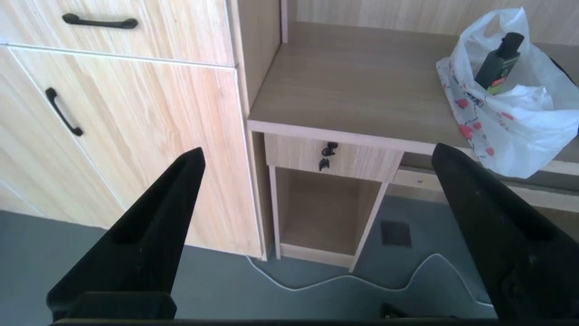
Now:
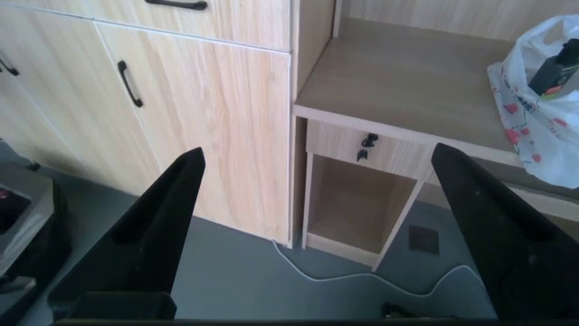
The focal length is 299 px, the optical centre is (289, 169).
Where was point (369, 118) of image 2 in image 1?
[326, 127]
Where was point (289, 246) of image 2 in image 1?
[264, 259]
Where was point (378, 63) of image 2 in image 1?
[330, 67]
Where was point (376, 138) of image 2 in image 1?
[336, 145]
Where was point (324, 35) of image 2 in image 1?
[272, 43]
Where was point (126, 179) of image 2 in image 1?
[78, 212]
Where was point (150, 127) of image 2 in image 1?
[96, 155]
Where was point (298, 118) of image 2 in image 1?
[253, 132]
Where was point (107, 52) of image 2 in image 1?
[31, 80]
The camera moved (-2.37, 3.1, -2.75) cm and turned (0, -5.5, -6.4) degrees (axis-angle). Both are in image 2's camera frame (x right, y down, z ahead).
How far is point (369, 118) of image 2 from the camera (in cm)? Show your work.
Same point in image 1: (326, 127)
Lens distortion: small
Without the rotation = (326, 127) rotated by (0, 5.5, 6.4) degrees = (360, 132)
Parallax in y = 132 - 118 = 14 px
Pixels from centre = 132 - 169 = -37 px
Depth = (focal length * move down - pixels from centre * move ahead) / parallax = (299 * 3.1 - (-37) * (-2.75)) / 14 = (926.9 - 101.75) / 14 = 825.15 / 14 = 58.9 cm
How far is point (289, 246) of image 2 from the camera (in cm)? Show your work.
Same point in image 1: (264, 259)
Lens distortion: small
Without the rotation = (264, 259) rotated by (0, 5.5, 6.4) degrees = (283, 257)
Parallax in y = 257 - 246 = 11 px
Pixels from centre = 257 - 169 = 88 px
Depth = (focal length * move down - pixels from centre * move ahead) / parallax = (299 * 3.1 - 88 * (-2.75)) / 11 = (926.9 - (-242)) / 11 = 1168.9 / 11 = 106.3 cm
